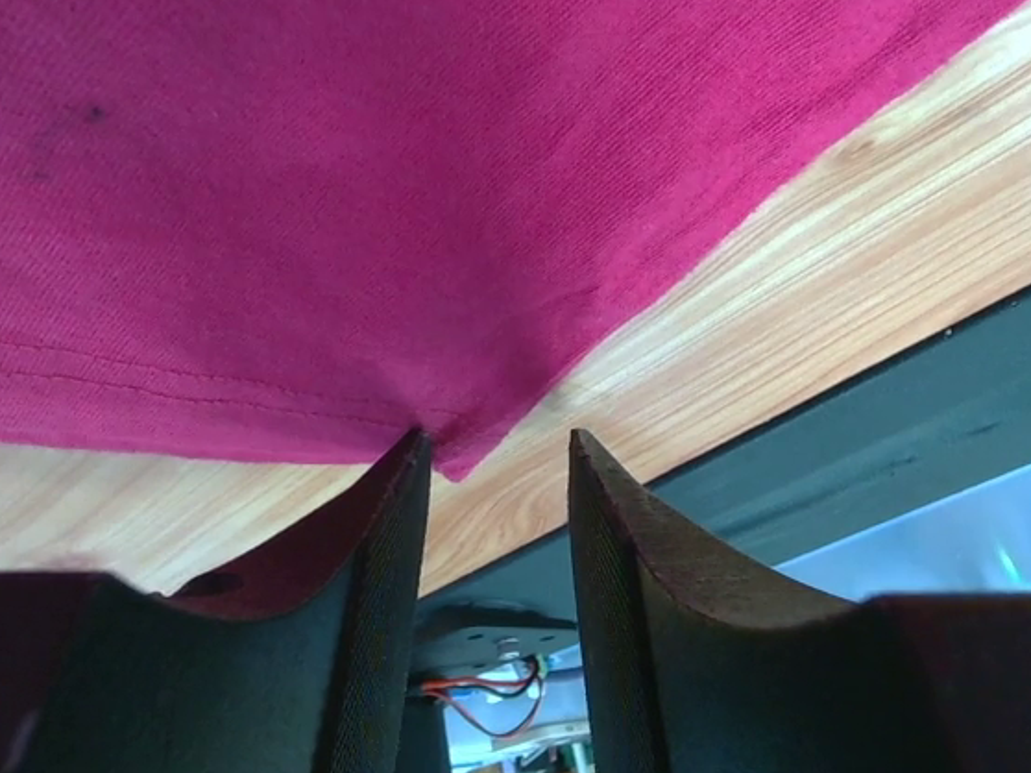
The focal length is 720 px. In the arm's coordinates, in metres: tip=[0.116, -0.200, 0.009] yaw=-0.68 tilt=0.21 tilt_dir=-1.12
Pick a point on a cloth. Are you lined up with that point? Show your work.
Cloth: pixel (274, 180)
Where the gripper would land: (493, 433)
Error right in the image ≈ -0.027 m
Error up in the image ≈ 0.075 m
Image right, in the arm's axes = (cos(yaw), sin(yaw)) = (cos(-0.68), sin(-0.68)) = (0.778, -0.629)
Image up, in the arm's axes = (-sin(yaw), cos(yaw)) = (0.629, 0.778)
Move = error right · image right + error up · image up = -0.027 · (0.778, -0.629) + 0.075 · (0.629, 0.778) = (0.026, 0.075) m
New position = tip + move = (0.116, -0.200) + (0.026, 0.075) = (0.142, -0.125) m
Distance to move = √(0.026² + 0.075²) = 0.079 m
Lined up (within 0.02 m)? 0.079 ≥ 0.02, so no
